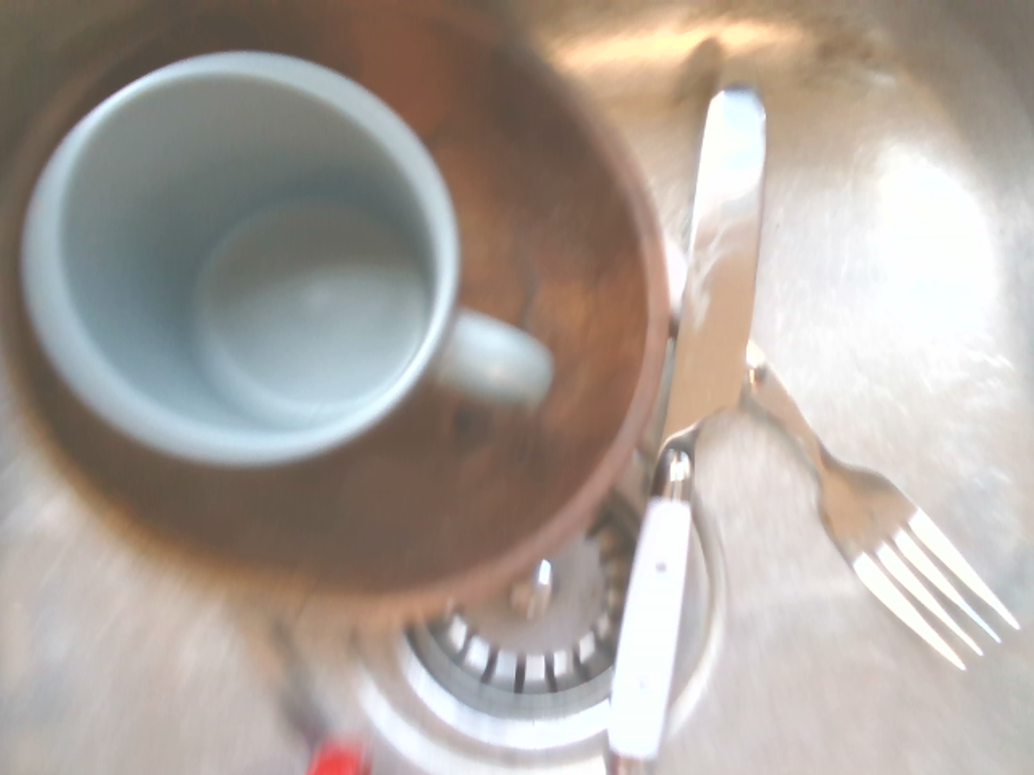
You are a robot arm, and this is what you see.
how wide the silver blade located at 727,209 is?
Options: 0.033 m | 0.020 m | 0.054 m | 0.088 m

0.020 m

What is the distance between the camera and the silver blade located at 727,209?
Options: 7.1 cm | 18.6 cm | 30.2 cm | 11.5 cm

30.2 cm

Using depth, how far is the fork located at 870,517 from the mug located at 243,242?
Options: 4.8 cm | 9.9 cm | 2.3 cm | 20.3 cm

20.3 cm

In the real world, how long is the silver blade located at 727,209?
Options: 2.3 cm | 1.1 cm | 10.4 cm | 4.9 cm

10.4 cm

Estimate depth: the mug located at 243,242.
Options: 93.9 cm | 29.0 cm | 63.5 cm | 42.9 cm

29.0 cm

